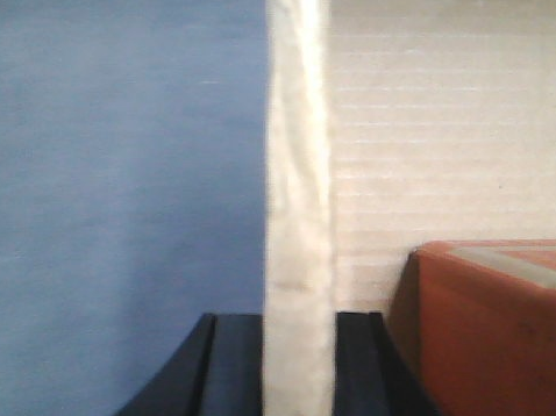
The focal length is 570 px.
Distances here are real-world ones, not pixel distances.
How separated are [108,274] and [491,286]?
0.427 metres

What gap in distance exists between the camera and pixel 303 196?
0.080 m

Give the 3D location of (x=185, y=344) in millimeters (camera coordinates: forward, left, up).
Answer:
(100, 16, -23)

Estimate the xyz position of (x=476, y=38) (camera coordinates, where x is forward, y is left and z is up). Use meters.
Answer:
(0.252, -0.088, 0.075)

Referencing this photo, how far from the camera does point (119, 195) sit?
560 mm

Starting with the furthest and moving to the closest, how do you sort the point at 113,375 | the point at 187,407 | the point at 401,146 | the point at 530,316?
the point at 113,375 > the point at 401,146 > the point at 530,316 > the point at 187,407

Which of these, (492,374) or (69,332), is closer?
(492,374)

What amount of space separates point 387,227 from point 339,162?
0.114 ft

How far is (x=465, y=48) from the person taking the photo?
25.2 centimetres

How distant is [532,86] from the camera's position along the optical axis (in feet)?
0.837

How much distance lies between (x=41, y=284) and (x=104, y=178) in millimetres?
118

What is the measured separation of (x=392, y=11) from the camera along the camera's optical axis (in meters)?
0.248

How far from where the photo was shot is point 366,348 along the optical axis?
0.308ft

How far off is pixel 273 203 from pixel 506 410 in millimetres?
105

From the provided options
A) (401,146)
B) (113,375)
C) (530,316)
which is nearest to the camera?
(530,316)

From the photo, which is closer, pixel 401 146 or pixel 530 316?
pixel 530 316

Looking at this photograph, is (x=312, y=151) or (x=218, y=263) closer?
(x=312, y=151)

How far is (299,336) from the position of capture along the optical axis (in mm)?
80

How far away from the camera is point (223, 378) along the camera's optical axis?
90mm

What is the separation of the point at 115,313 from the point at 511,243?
14.60 inches

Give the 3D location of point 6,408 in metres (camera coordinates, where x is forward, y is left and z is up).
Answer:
(0.460, 0.213, -0.157)

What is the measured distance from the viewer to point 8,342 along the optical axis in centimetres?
48.3
